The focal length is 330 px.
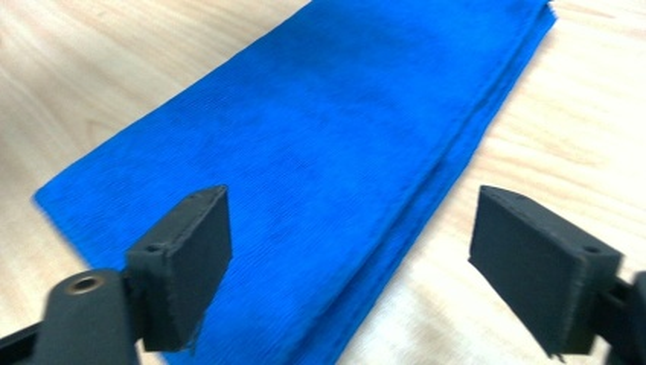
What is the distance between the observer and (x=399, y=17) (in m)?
0.236

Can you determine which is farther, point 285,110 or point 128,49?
point 128,49

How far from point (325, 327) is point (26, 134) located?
0.682 ft

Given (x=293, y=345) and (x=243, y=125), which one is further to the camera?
(x=243, y=125)

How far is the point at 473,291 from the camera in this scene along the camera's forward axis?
0.130 meters

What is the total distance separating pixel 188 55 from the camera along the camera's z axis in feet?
0.757

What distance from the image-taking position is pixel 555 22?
215mm

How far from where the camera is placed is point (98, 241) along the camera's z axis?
0.488ft

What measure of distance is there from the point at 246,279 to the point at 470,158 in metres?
0.119

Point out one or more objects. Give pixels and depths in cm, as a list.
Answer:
- cloth (305, 174): 16.1 cm

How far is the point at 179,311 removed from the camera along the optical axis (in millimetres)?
65

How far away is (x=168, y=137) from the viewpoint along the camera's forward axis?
18.2cm

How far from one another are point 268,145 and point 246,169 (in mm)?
18

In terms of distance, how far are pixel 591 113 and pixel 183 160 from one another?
22.1cm

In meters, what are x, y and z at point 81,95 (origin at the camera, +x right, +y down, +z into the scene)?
(-0.156, -0.057, 0.213)

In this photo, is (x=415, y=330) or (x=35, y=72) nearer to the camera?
(x=415, y=330)

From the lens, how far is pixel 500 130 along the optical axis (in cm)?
17.6

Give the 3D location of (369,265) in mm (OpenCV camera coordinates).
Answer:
(19, 35, 137)
